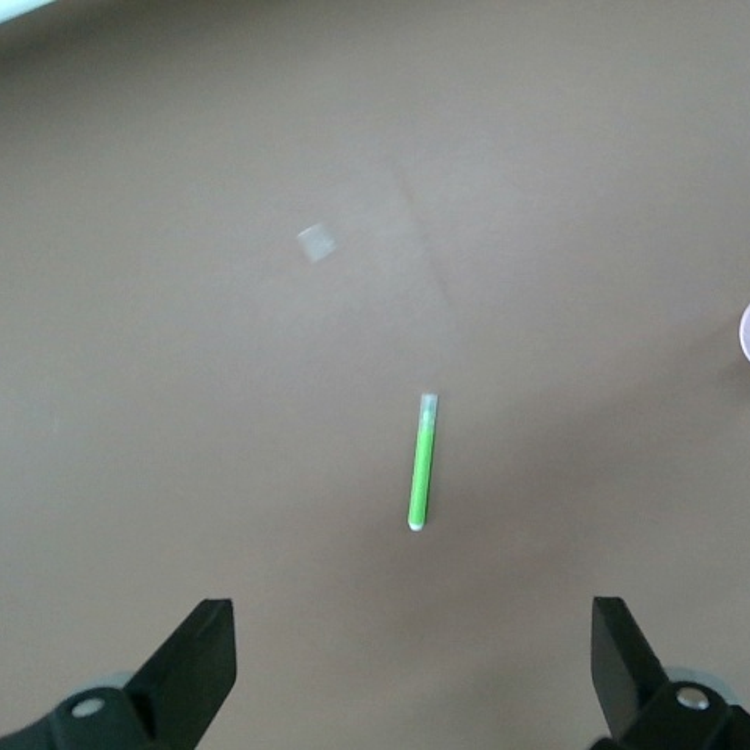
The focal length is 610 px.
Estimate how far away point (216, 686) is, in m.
0.139
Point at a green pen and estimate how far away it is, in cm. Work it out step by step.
Location: (428, 402)
Endpoints: (415, 530), (430, 394)
Span in pixels = √((430 − 415)² + (530 − 394)²) = 137 px
Real span ≈ 13.3 cm
Distance = focal length × real span / span in pixels = 610 × 13.3 / 137 = 59.2 cm
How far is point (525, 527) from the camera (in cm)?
59.5
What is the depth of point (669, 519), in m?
0.600
